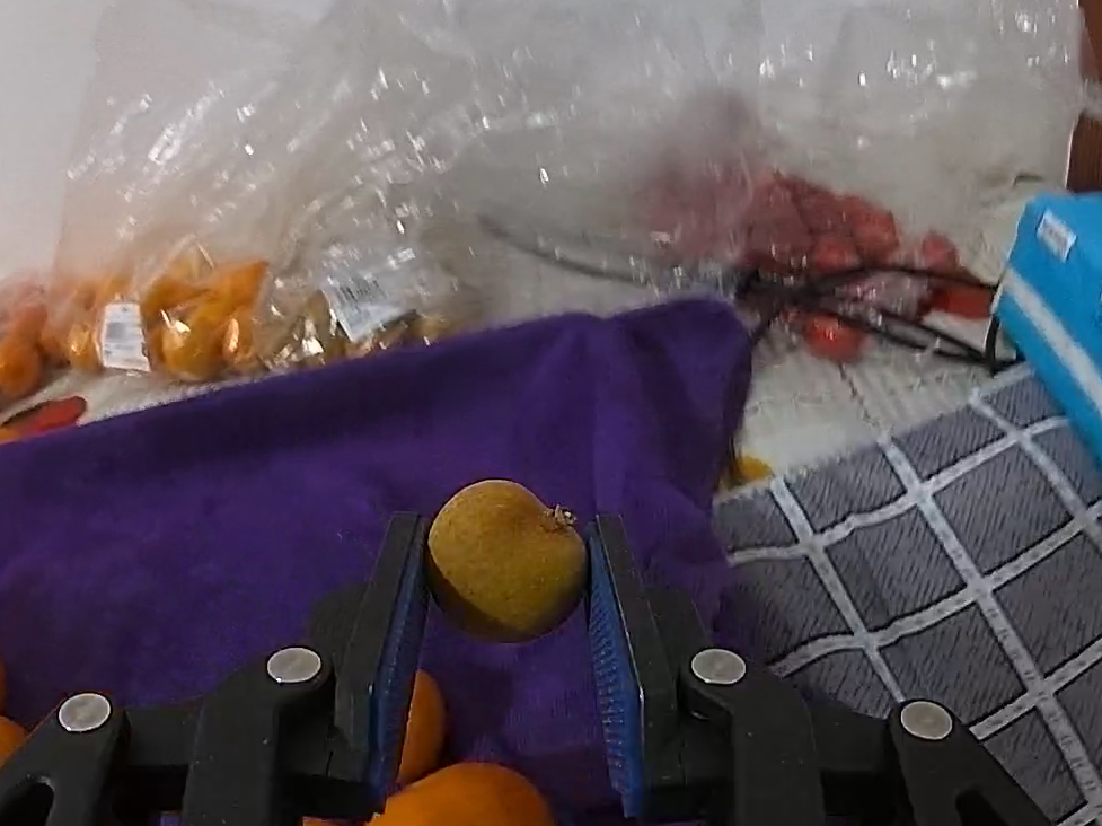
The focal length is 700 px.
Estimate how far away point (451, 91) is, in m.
0.26
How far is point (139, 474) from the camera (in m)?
0.27
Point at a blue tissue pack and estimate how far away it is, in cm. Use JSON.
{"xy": [1078, 284], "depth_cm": 17.1}
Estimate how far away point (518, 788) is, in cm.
12.5
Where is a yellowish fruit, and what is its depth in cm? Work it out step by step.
Position in the image: (508, 559)
Edge pixels: (432, 522), (575, 604)
Size in pixels = sqrt((575 - 432)^2 + (604 - 522)^2) = 165 px
Real size: about 2.7 cm
Depth = focal length * real size / size in pixels = 700 * 2.7 / 165 = 11.5 cm
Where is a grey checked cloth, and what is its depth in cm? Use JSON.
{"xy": [966, 564], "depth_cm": 16.7}
